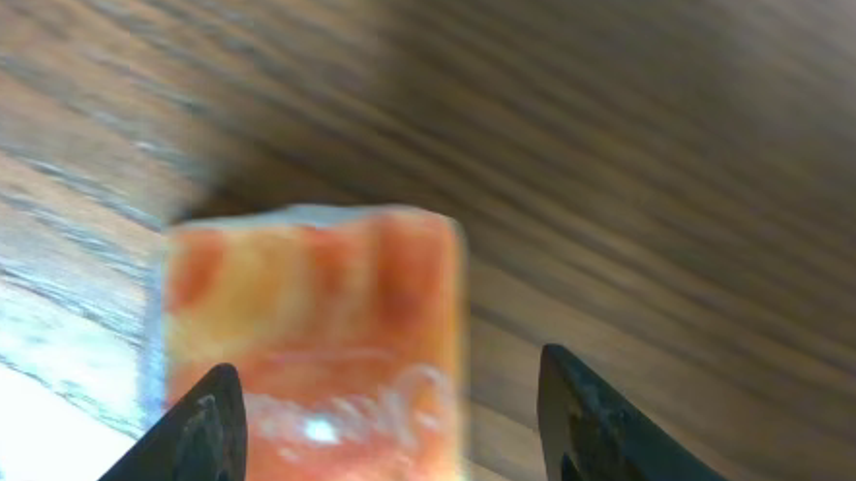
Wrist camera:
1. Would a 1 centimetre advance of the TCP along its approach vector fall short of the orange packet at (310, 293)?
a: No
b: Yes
b
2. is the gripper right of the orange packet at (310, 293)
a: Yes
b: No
a
